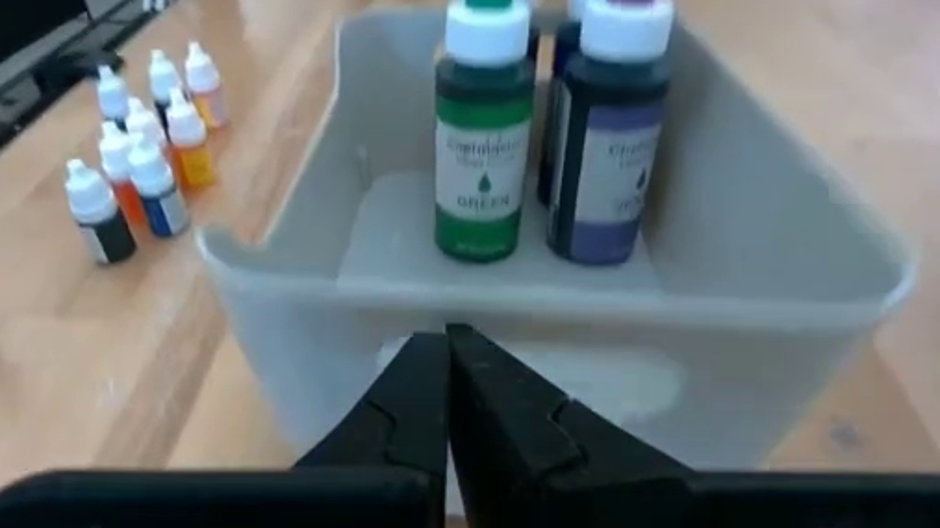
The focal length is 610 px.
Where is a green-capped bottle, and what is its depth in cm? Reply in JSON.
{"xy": [484, 71], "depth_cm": 19.7}
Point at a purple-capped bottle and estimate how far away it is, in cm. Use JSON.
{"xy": [612, 91], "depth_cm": 19.6}
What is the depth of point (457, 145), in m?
0.213
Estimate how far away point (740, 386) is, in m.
0.118
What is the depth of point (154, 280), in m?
0.259
